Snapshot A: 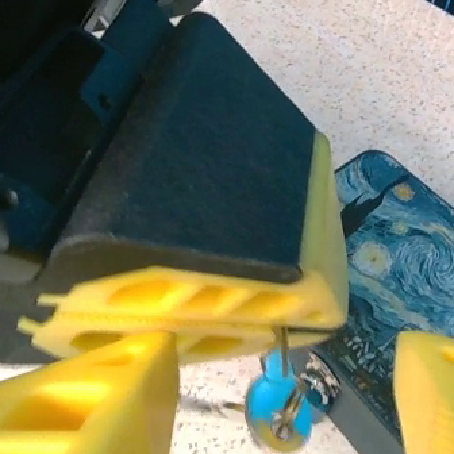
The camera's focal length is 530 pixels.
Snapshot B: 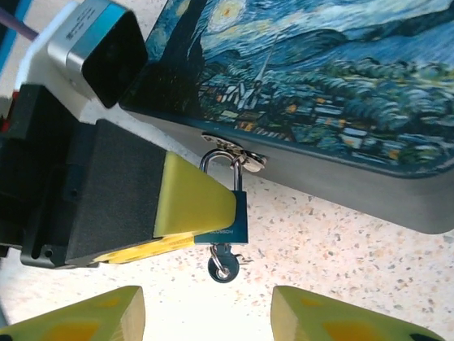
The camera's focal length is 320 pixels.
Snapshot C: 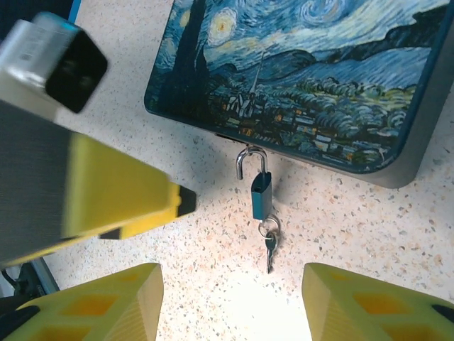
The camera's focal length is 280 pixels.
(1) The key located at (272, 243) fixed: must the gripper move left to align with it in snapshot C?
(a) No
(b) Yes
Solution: (a) No
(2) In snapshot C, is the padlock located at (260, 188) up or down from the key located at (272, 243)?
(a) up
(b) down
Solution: (a) up
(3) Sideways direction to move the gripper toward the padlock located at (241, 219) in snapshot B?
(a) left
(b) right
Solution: (b) right
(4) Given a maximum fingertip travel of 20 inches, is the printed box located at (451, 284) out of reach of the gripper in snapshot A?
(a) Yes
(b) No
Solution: (b) No
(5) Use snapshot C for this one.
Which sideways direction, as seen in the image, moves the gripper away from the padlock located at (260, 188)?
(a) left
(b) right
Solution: (a) left
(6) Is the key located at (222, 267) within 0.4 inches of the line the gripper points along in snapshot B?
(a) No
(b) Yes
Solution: (a) No
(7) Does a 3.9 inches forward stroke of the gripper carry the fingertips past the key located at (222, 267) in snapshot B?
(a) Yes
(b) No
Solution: (a) Yes
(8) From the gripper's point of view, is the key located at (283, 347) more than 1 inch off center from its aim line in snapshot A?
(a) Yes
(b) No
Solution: (b) No
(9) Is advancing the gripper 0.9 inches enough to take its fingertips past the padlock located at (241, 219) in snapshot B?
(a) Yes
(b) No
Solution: (b) No
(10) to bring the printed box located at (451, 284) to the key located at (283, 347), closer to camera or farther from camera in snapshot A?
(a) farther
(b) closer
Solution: (b) closer
